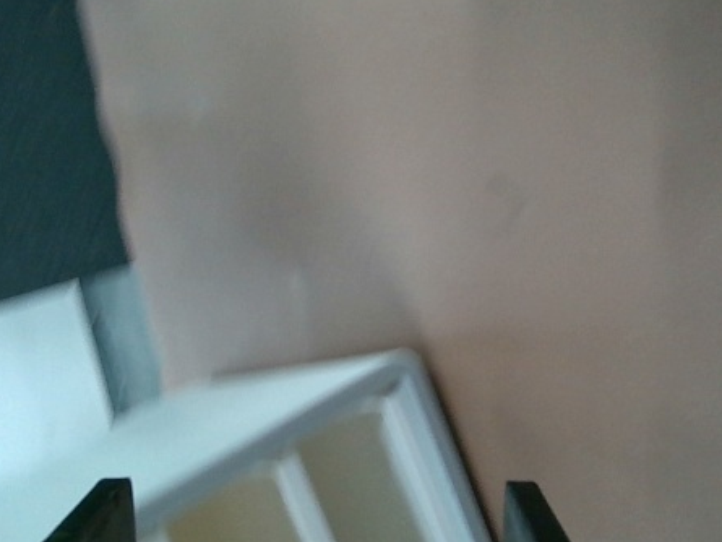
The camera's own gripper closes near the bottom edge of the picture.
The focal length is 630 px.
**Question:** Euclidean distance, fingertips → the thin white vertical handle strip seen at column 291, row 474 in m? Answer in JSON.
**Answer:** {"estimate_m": 0.137}

